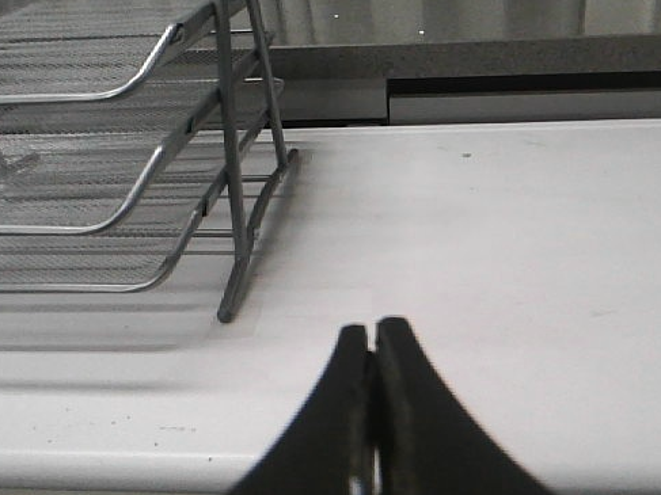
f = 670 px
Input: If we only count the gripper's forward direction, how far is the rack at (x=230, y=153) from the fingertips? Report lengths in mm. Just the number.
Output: 347
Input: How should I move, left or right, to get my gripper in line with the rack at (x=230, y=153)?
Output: left
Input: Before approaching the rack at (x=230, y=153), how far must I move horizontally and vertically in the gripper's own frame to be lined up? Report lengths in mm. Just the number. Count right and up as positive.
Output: [-102, -69]
